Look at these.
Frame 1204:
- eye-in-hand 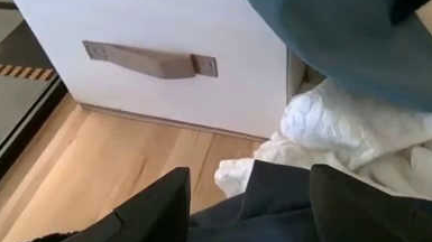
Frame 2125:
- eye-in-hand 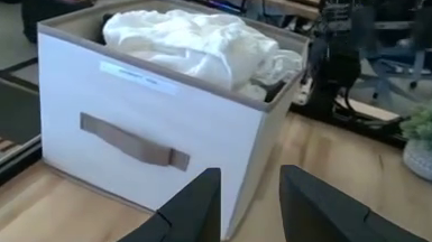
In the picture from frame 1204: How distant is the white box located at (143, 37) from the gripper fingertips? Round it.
~25 centimeters
